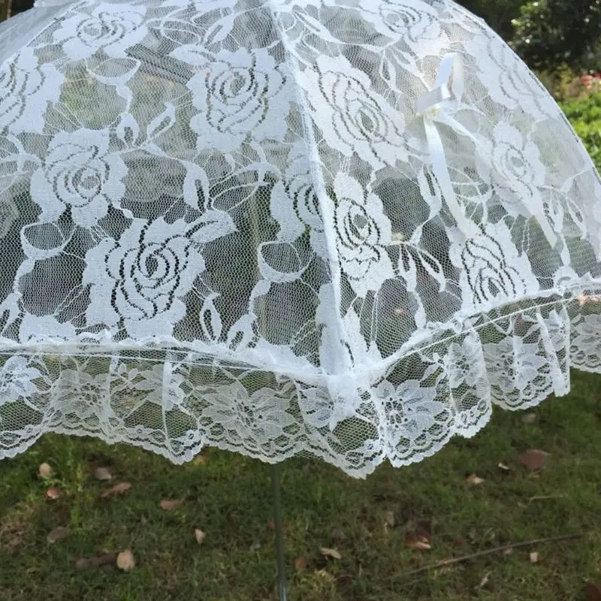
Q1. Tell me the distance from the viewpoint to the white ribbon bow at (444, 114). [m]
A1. 0.908 meters

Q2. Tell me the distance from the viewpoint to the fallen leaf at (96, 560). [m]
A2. 1.369 meters

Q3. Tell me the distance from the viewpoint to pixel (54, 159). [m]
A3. 0.878 meters

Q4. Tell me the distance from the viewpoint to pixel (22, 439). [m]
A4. 0.862 meters

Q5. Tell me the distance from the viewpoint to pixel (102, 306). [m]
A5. 0.847 meters

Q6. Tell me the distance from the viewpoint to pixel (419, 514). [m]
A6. 1.442 meters

